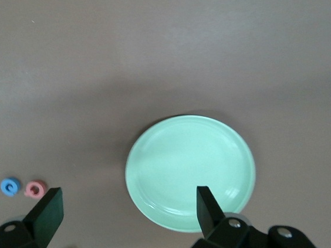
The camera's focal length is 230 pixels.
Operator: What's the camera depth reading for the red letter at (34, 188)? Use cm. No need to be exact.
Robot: about 41 cm
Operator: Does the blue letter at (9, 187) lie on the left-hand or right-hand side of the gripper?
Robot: left
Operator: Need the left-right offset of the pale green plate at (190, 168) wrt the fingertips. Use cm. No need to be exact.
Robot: right 9 cm
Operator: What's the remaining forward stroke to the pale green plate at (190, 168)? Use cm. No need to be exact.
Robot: about 20 cm
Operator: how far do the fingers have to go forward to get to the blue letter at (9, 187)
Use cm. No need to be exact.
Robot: about 23 cm
